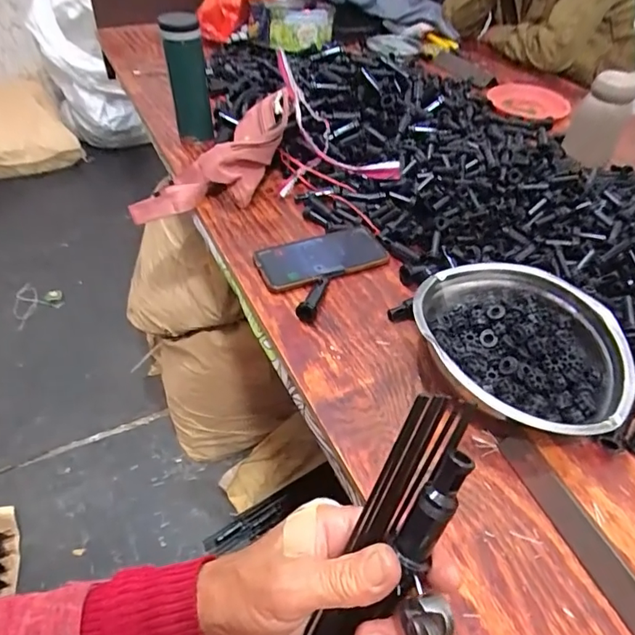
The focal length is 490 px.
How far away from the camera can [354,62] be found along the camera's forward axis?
96.2cm

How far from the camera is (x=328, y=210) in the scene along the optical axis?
0.71 metres

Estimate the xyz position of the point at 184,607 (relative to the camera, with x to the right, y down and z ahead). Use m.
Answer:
(-0.070, 0.153, 0.259)

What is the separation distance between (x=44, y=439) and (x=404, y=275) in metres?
1.21

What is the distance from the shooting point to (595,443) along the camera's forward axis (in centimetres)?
46.8

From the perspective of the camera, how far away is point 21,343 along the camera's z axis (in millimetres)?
1560

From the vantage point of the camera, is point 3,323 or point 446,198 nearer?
point 446,198

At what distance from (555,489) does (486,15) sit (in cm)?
148.0

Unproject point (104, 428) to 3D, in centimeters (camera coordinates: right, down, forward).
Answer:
(-59.3, 30.8, 136.8)

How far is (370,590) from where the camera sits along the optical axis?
23.3 centimetres

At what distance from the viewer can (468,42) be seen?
59.74 inches

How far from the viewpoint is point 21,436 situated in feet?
4.45

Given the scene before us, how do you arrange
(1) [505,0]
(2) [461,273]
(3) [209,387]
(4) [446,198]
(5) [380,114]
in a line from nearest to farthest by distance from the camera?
(2) [461,273]
(4) [446,198]
(5) [380,114]
(3) [209,387]
(1) [505,0]

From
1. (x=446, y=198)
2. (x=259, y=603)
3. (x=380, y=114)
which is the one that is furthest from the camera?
(x=380, y=114)

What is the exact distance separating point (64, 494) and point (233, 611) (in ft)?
3.80

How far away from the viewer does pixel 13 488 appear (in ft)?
3.98

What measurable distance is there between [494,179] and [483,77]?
679mm

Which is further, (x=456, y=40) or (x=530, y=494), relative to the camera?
(x=456, y=40)

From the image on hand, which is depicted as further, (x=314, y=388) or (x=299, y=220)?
(x=299, y=220)

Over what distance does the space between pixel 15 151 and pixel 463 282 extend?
2.52 m

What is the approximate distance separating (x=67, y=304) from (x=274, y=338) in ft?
4.67

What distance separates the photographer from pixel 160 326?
110.7 centimetres

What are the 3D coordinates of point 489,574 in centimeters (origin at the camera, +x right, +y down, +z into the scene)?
(13.3, 19.9, 38.0)
